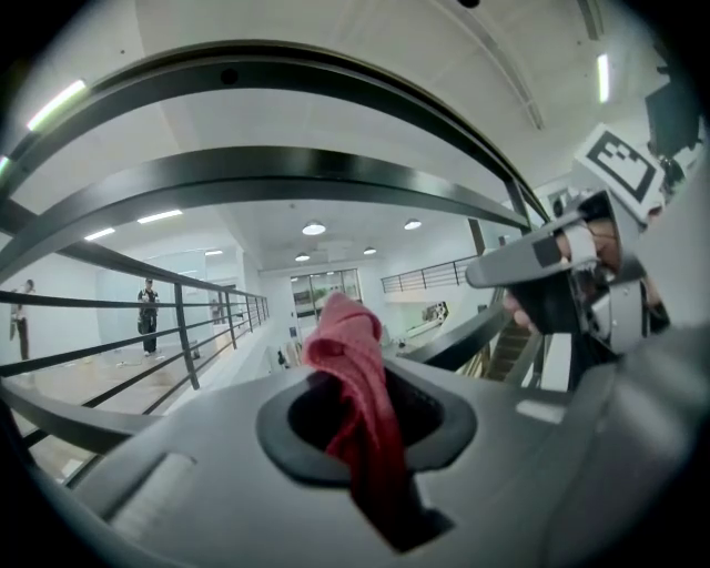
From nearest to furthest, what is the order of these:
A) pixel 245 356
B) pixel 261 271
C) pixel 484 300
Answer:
1. pixel 245 356
2. pixel 484 300
3. pixel 261 271

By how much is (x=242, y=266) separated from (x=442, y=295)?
6154mm

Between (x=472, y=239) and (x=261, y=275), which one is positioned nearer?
(x=472, y=239)

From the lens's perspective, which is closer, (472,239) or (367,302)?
(472,239)

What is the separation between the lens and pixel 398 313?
886.7cm

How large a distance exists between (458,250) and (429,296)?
200.6 centimetres

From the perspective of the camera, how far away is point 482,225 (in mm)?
4794

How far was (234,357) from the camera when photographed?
152.0cm

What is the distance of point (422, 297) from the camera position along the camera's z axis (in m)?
6.276

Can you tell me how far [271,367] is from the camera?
581.9 cm

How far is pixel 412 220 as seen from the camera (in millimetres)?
4643

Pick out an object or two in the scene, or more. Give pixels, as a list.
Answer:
- cloth (344,332)
- handrail (277,179)

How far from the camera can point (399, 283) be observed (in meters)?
7.392

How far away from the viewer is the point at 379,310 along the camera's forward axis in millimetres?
8507

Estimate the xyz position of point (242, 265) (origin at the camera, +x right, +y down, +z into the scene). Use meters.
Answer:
(-2.814, -0.226, 3.654)

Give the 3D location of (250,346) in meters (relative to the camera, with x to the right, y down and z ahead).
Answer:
(-1.454, 0.985, 1.958)

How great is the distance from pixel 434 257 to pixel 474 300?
3411 mm

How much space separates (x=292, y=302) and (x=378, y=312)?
4297 millimetres
